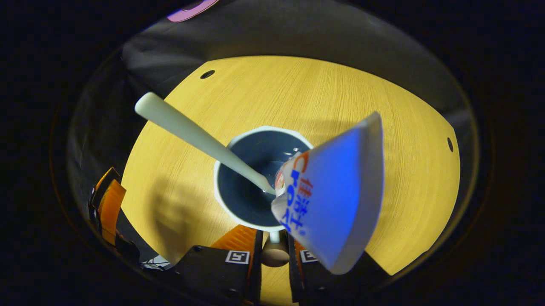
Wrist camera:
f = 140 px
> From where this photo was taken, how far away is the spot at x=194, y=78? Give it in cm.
About 34.0 cm.
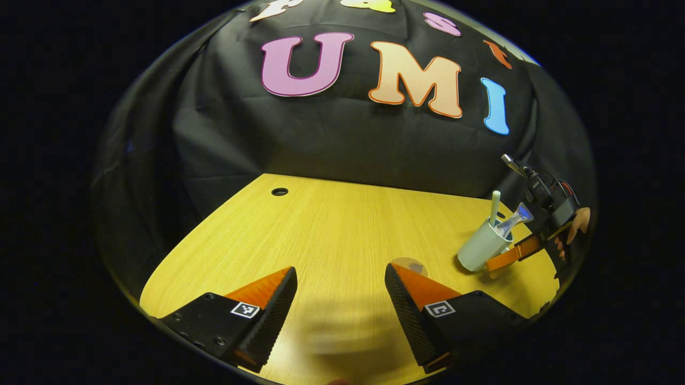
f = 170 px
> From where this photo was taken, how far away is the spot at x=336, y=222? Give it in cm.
About 41.0 cm.
